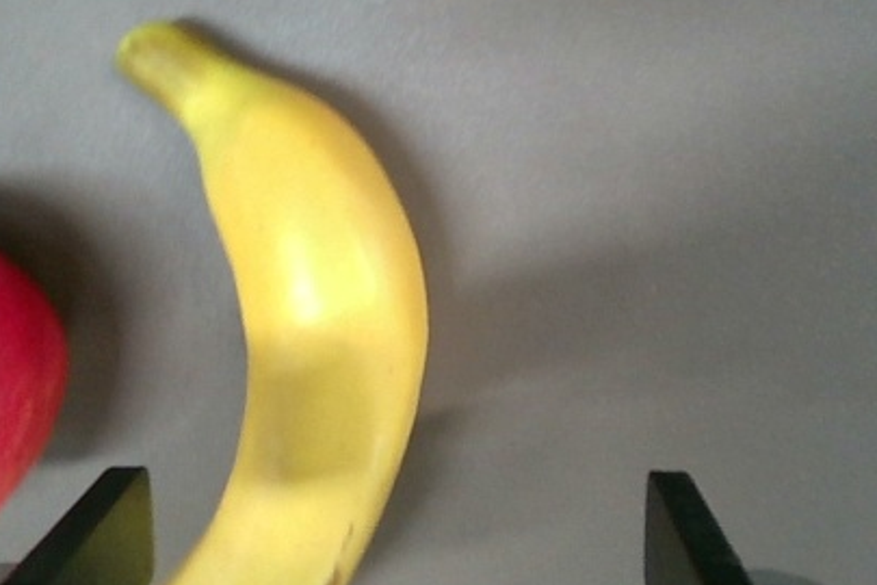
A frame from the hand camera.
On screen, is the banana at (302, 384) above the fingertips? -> yes
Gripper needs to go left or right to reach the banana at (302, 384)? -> left
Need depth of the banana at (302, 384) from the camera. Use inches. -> 6.8 inches
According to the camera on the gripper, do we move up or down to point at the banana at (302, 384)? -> up
